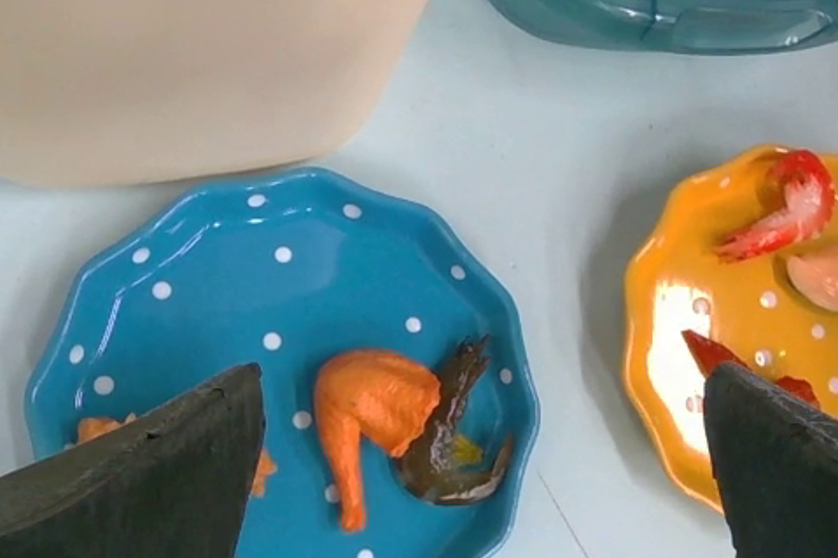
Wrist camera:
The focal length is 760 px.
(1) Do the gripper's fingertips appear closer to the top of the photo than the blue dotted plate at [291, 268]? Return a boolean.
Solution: False.
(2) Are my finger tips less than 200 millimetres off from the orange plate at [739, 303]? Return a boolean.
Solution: false
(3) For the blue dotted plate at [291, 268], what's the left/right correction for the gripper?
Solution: Close to 0.084 metres to the left.
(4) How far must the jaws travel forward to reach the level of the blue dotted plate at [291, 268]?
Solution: Roughly 0.135 metres ahead of the tips.
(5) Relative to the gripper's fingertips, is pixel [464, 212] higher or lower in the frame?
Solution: In the frame, pixel [464, 212] appears higher than the gripper's fingertips.
